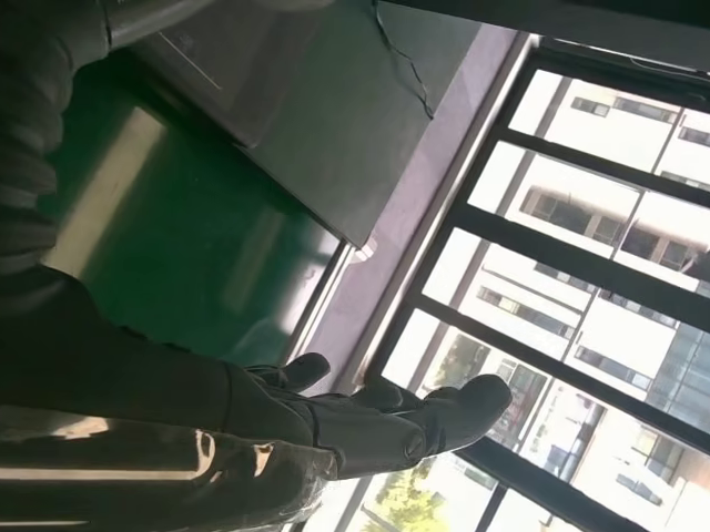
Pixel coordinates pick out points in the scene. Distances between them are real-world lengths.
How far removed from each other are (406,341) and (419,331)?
0.237 feet

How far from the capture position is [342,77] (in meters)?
0.48

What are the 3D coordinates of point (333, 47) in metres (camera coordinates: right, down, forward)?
(-0.020, -0.207, 0.455)

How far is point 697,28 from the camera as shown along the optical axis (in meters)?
0.23

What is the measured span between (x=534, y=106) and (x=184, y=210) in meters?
2.08

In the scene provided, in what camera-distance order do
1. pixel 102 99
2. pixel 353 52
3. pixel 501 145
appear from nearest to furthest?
1. pixel 102 99
2. pixel 353 52
3. pixel 501 145

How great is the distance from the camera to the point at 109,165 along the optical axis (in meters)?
0.37

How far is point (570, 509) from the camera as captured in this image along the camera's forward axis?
1631 mm

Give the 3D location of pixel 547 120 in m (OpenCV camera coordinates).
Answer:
(0.880, -0.667, 2.135)

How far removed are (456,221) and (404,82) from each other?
157.0cm

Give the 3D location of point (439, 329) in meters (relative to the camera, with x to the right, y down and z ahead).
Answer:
(0.365, 0.274, 2.028)

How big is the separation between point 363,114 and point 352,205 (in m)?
0.11

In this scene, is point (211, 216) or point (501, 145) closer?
point (211, 216)

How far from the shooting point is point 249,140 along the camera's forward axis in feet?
1.25

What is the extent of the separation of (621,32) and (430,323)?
183.3 cm

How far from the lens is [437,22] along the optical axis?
57.5 cm

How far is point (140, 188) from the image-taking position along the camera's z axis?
1.311 ft

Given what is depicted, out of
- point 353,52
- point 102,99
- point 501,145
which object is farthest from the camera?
point 501,145

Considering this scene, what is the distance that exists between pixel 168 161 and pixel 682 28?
37.0 centimetres

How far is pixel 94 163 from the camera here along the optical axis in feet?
1.19

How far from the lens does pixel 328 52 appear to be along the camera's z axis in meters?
0.45
